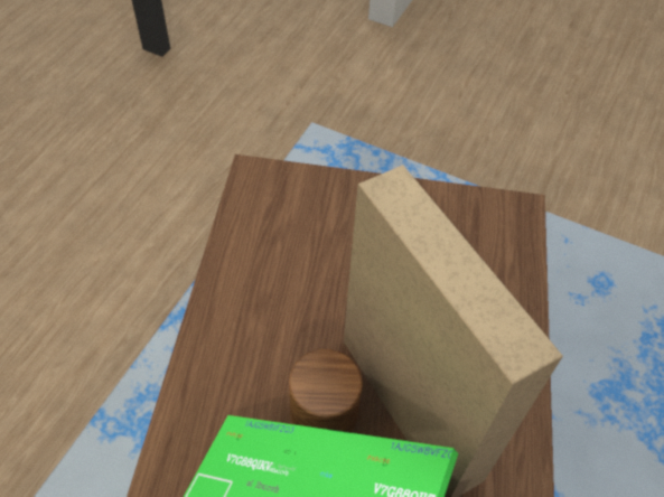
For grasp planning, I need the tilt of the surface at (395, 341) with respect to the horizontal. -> approximately 90°
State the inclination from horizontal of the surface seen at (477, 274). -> approximately 0°
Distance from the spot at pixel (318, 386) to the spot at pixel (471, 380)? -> approximately 17 centimetres
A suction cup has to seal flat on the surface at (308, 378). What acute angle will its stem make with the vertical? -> approximately 0°
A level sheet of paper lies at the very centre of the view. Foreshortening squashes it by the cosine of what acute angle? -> approximately 35°
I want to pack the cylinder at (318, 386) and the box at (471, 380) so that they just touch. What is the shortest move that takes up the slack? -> approximately 2 centimetres
